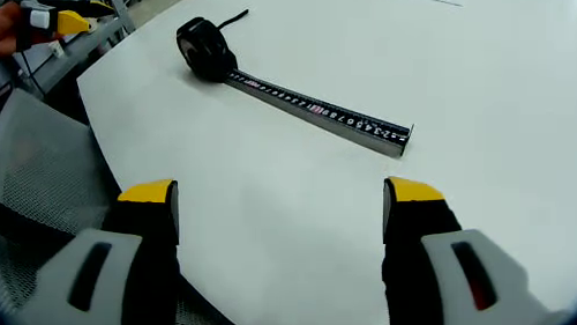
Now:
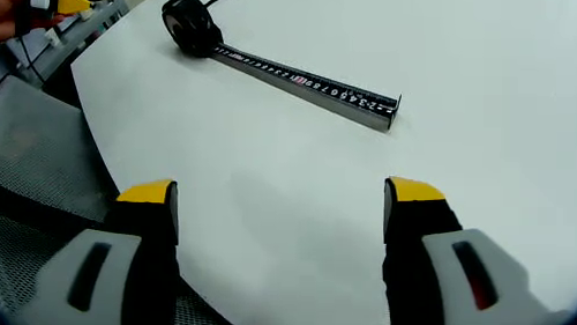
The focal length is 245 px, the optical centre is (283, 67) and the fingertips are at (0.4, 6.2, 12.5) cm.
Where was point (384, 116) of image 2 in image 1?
[397, 144]
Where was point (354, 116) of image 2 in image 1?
[369, 144]
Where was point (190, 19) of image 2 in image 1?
[206, 43]
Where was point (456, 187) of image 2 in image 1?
[461, 204]
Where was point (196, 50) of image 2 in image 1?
[210, 74]
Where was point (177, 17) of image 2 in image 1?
[192, 42]
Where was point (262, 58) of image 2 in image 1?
[279, 86]
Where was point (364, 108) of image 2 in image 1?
[378, 136]
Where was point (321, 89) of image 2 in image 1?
[337, 118]
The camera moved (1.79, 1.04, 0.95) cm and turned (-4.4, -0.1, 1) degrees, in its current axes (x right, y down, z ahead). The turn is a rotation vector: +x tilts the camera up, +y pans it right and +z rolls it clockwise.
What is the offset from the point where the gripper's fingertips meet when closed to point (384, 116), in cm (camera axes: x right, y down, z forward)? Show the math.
Match in image 1: (397, 144)
Lens distortion: too large to triangulate
Depth ≈ 19.1 cm
Right of the camera ≈ 8.5 cm
Down from the camera ≈ 4.2 cm
From the fingertips = (right, down, depth) - fingertips = (8.5, 4.2, 19.1) - (0.4, 6.2, 12.5) = (8.1, -2.0, 6.6) cm
Is that point where the fingertips would close? no
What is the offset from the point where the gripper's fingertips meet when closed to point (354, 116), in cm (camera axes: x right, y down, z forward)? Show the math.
Match in image 1: (369, 144)
Lens distortion: too large to triangulate
Depth ≈ 20.9 cm
Right of the camera ≈ 6.4 cm
Down from the camera ≈ 4.3 cm
From the fingertips = (right, down, depth) - fingertips = (6.4, 4.3, 20.9) - (0.4, 6.2, 12.5) = (6.0, -1.9, 8.4) cm
Is that point where the fingertips would close? no
